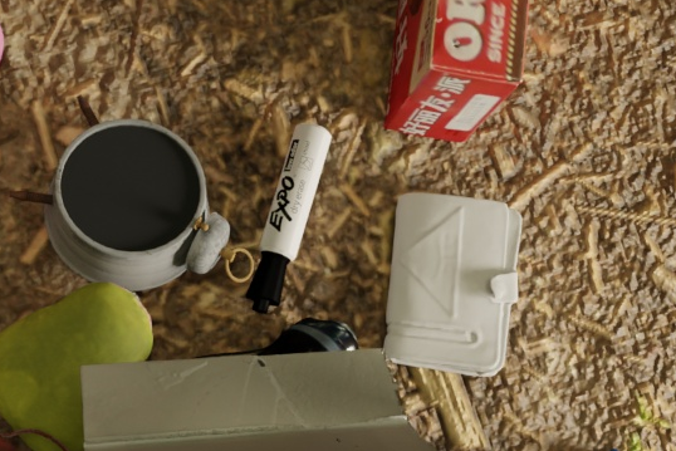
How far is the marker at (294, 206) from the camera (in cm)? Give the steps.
Edges: (316, 123), (259, 312)
Real size across the line of sight ≈ 12.7 cm
Size in the image = √((316 - 259)² + (312 - 123)²) = 197 px
Focal length ≈ 1150 px
Depth = focal length · real size / size in the image = 1150 · 12.7 / 197 = 74.1 cm
